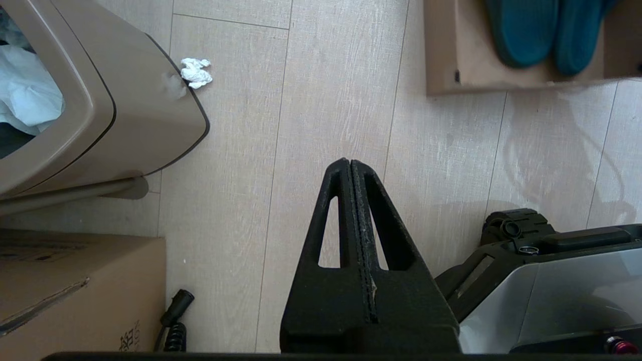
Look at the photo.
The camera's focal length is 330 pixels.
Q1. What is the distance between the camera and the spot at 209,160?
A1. 61 centimeters

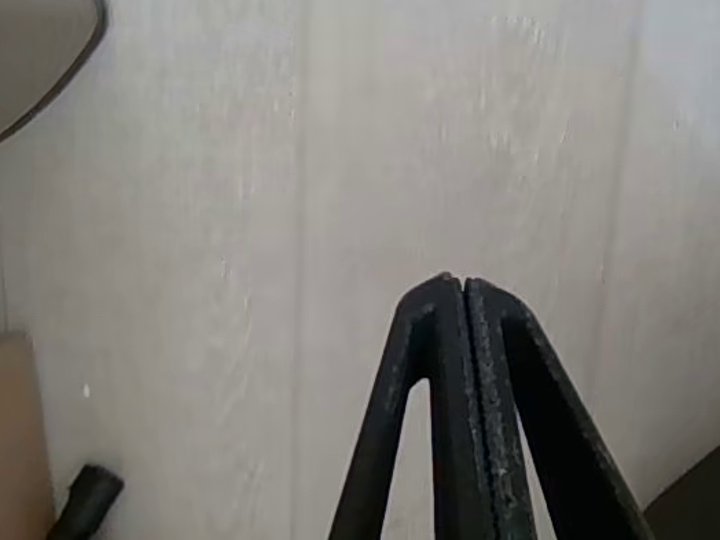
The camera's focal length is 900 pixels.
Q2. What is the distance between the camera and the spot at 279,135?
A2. 60 centimeters

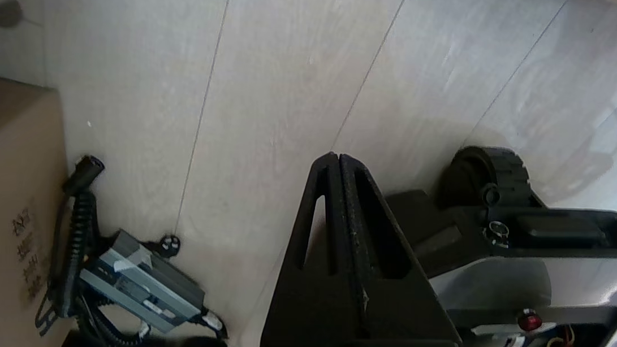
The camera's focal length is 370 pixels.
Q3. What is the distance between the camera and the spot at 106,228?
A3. 67 centimeters

